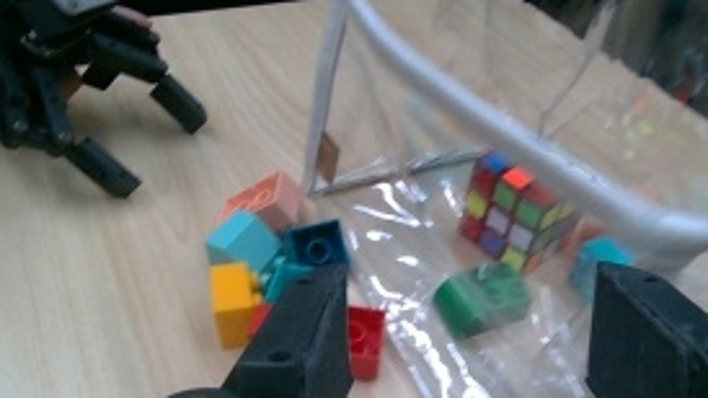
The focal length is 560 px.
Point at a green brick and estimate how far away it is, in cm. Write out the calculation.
Location: (484, 298)
Edges: (440, 313), (526, 284)
Apparent size = √((526 - 440)² + (313 - 284)²) = 91 px
True size ≈ 5.3 cm
Depth = focal length · true size / apparent size = 560 · 5.3 / 91 = 32.6 cm
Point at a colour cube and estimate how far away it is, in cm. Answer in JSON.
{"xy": [515, 210], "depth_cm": 33.1}
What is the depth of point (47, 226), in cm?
33.9
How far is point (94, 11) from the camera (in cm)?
31.3
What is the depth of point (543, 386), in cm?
30.2
